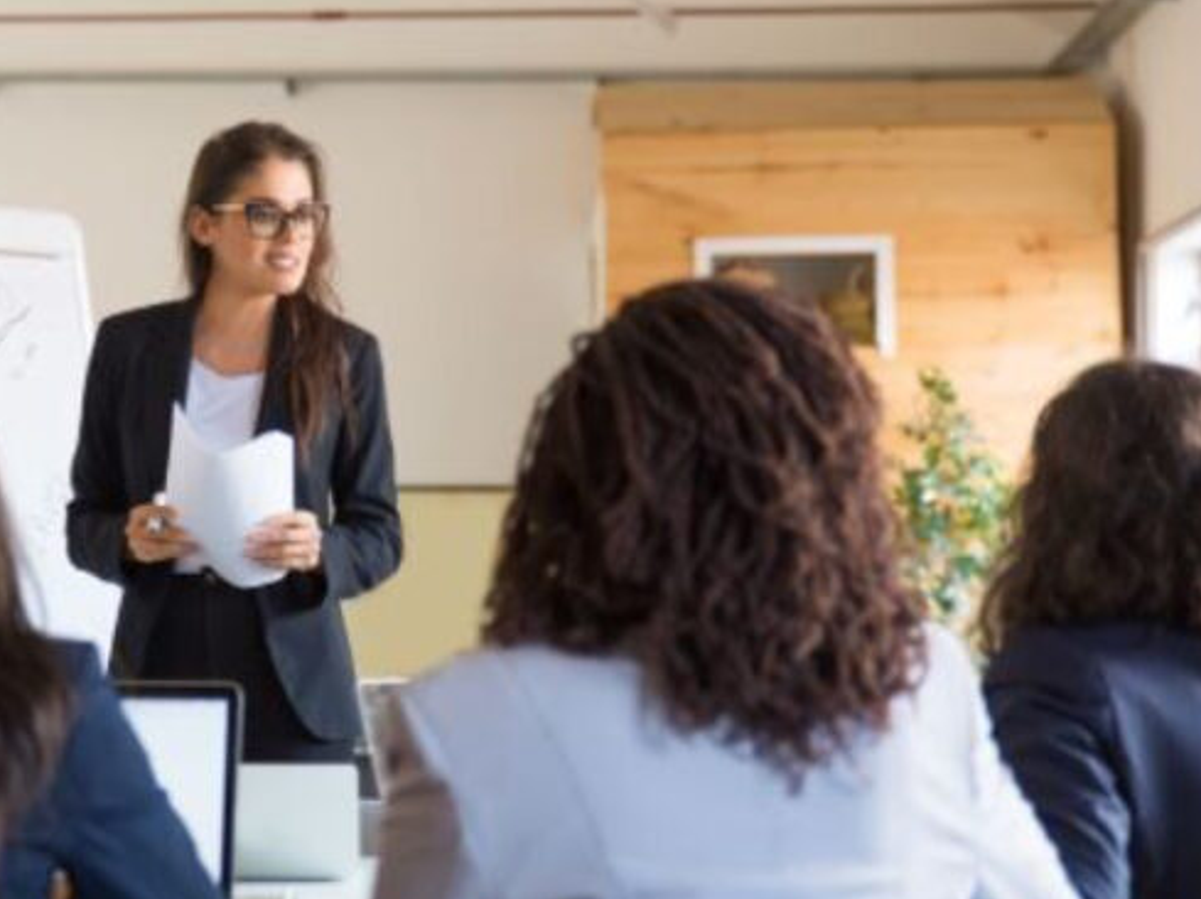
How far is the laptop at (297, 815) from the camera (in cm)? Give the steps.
Endpoints: (234, 822), (360, 822)
Actual span: about 12.2 cm
Span in pixels = 360 - 234 = 126 px
Focal length: about 2570 px
Depth = focal length * actual span / span in pixels = 2570 * 12.2 / 126 = 248.8 cm
